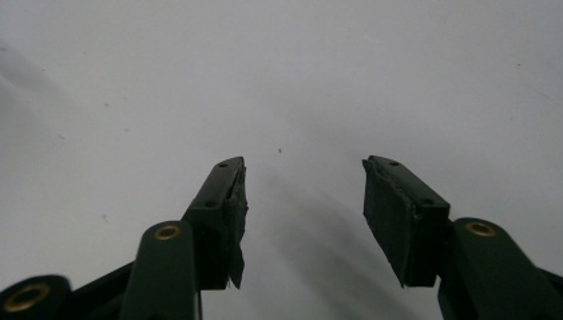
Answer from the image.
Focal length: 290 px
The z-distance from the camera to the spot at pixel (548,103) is 15 centimeters.
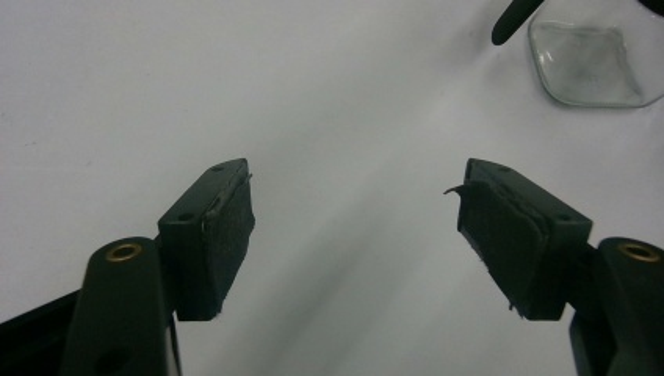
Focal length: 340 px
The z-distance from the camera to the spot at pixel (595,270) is 7 centimeters.
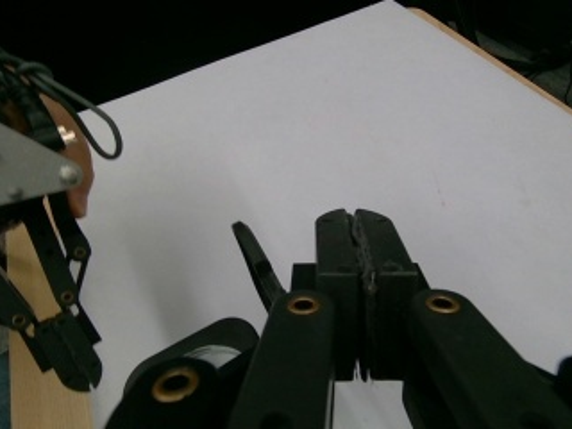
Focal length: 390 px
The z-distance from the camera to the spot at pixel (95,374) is 20 centimeters.
